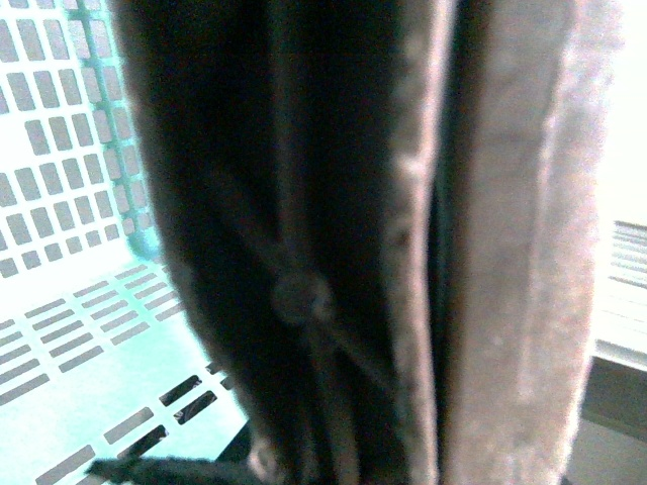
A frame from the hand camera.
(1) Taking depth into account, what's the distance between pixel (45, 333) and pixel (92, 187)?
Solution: around 3.9 in
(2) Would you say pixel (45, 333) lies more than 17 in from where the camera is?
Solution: no
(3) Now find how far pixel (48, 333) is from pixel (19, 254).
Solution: around 2.2 in
